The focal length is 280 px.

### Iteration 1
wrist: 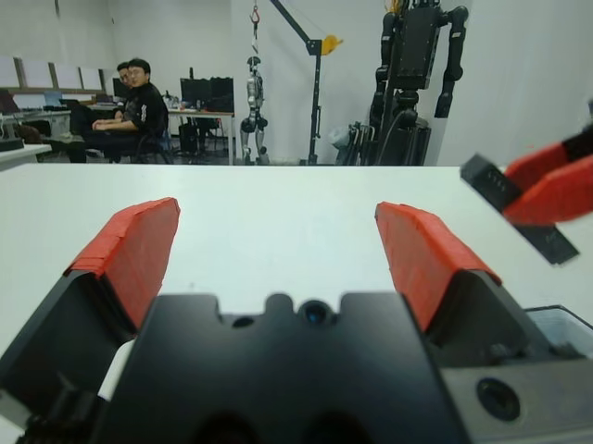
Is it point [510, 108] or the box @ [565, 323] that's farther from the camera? point [510, 108]

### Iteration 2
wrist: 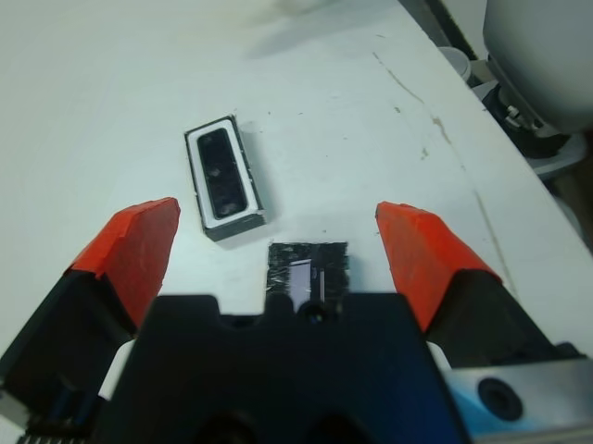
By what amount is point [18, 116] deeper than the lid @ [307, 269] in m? 0.18
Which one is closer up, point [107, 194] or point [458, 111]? point [458, 111]
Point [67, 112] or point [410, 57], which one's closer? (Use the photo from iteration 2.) point [410, 57]
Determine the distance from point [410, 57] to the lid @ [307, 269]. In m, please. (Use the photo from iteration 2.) 0.23
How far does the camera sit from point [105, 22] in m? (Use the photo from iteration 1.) 3.67
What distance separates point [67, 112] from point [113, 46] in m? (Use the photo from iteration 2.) 0.12
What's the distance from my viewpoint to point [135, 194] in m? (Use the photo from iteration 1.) 0.51
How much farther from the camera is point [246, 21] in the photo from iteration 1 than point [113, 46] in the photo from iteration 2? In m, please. 2.59
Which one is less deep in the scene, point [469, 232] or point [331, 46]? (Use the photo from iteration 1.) point [469, 232]
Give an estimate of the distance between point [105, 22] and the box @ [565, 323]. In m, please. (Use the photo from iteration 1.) 5.18
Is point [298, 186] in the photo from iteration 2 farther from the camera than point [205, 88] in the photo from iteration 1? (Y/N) N
